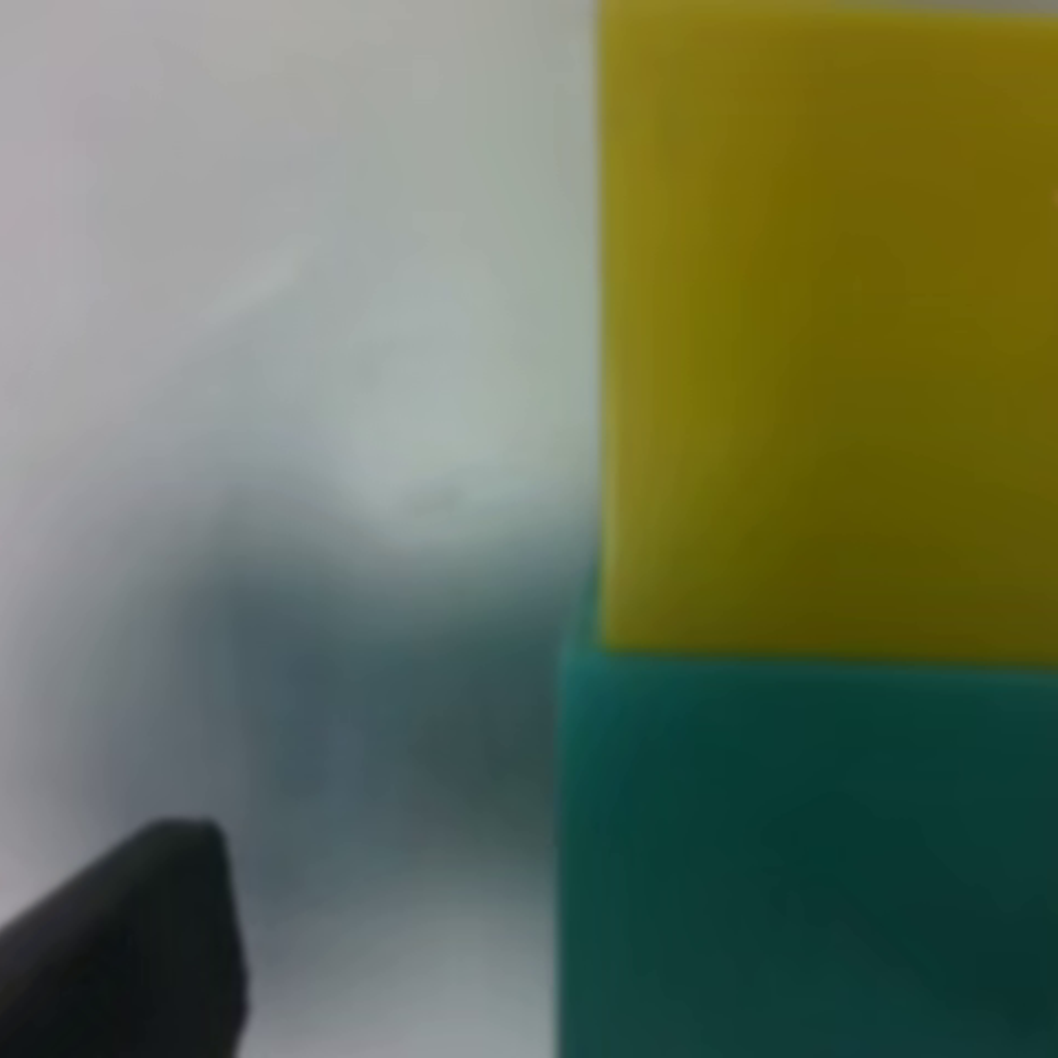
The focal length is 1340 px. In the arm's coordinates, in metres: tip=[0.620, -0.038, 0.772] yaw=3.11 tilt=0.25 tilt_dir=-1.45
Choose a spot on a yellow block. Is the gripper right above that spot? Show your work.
Yellow block: pixel (926, 254)
Going straight down, the gripper lands at: (726, 865)
Offset right in the image ≈ 0.012 m
Offset up in the image ≈ 0.052 m
Image right, in the arm's axes = (cos(yaw), sin(yaw)) = (cos(3.11), sin(3.11)) = (-1.000, 0.032)
Image up, in the arm's axes = (-sin(yaw), cos(yaw)) = (-0.032, -1.000)
Move = offset right × image right + offset up × image up = 0.012 × (-1.000, 0.032) + 0.052 × (-0.032, -1.000) = (-0.014, -0.052) m
New position = tip + move = (0.620, -0.038) + (-0.014, -0.052) = (0.606, -0.090) m
Length of the move = √((-0.014)² + (-0.052)²) = 0.054 m
Lined up (within 0.02 m)? 0.054 ≥ 0.02, so no
